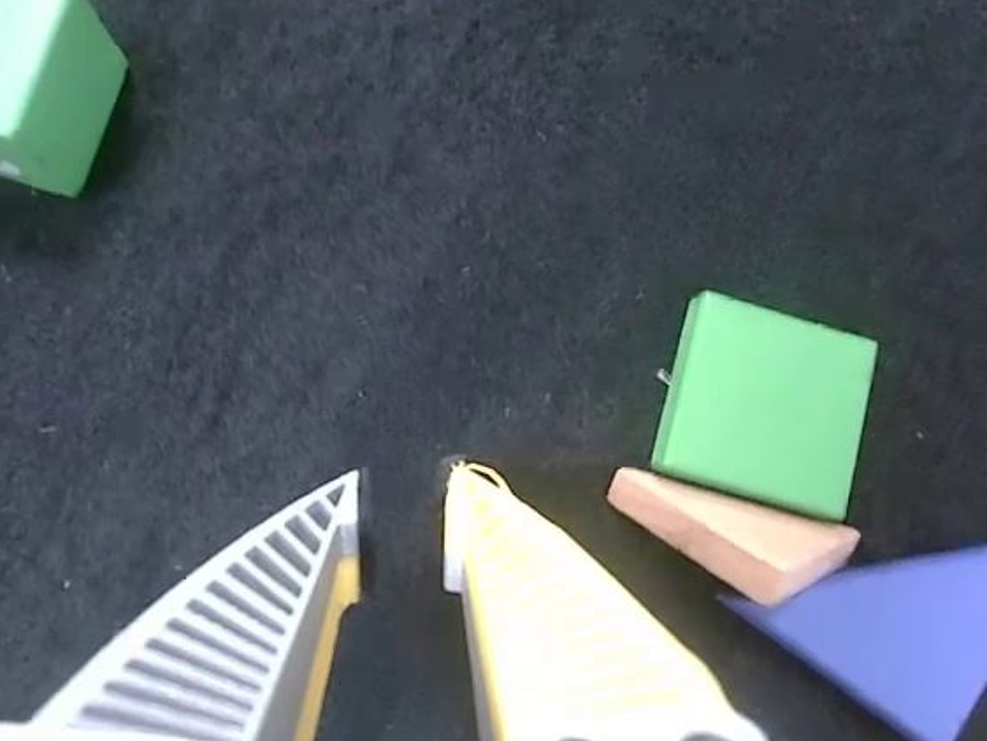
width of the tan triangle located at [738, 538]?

14 millimeters

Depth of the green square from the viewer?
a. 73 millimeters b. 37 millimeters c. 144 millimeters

c.

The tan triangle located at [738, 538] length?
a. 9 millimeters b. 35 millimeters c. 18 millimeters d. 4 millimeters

b.

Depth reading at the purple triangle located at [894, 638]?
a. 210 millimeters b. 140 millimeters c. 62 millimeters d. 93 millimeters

b.

